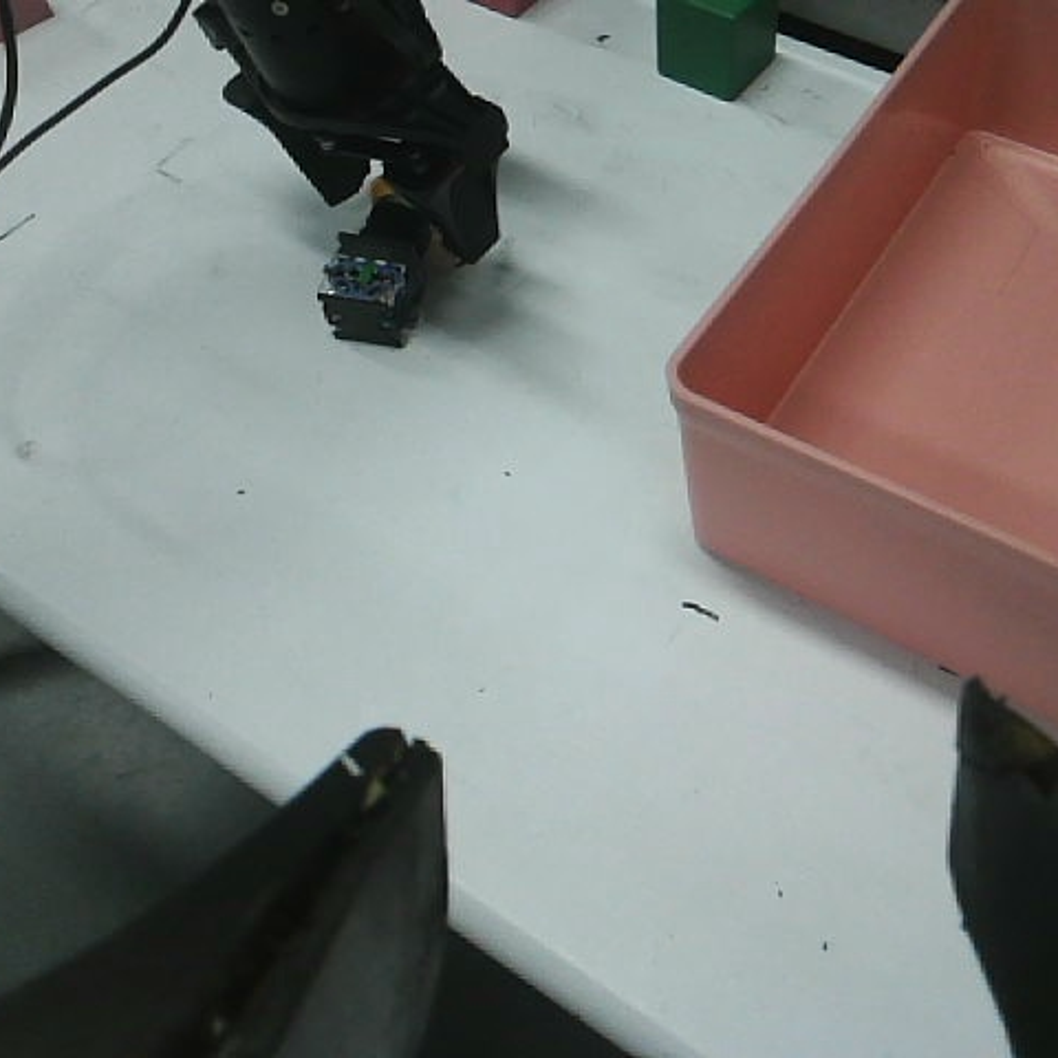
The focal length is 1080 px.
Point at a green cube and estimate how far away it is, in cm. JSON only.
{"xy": [713, 42], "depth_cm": 56.5}
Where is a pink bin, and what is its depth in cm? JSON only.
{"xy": [1032, 397], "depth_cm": 47.1}
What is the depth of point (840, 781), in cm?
37.8
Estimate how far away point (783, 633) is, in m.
0.41
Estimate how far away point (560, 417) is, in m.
0.47
